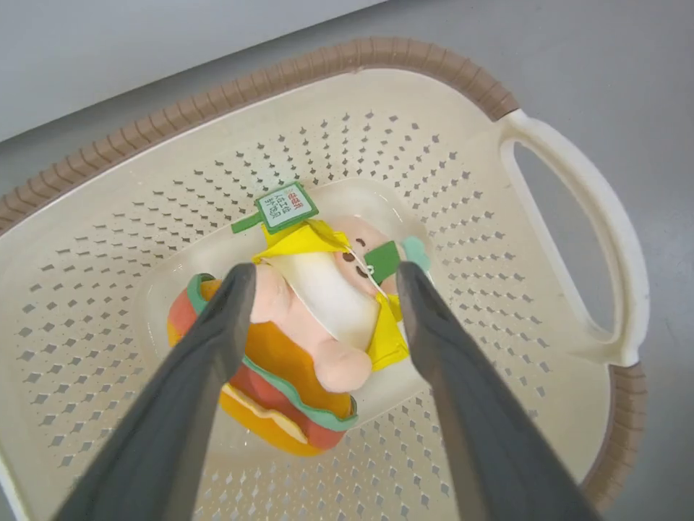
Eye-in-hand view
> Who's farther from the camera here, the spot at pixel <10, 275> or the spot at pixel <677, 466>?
the spot at pixel <677, 466>
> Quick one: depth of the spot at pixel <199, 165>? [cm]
18.8 cm
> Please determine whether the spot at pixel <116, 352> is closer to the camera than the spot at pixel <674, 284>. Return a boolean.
true
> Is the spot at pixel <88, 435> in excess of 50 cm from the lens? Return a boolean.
false
